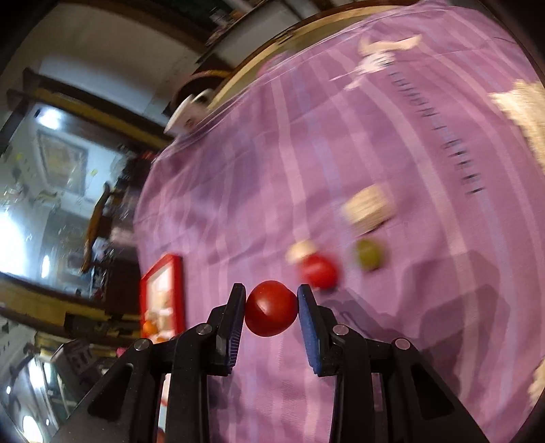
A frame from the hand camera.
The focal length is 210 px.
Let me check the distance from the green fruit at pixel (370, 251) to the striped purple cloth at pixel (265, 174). 16.7 cm
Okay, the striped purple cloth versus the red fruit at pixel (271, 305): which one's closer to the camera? the red fruit
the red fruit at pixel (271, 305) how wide 2.9 cm
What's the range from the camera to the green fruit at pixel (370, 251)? 13.6 cm
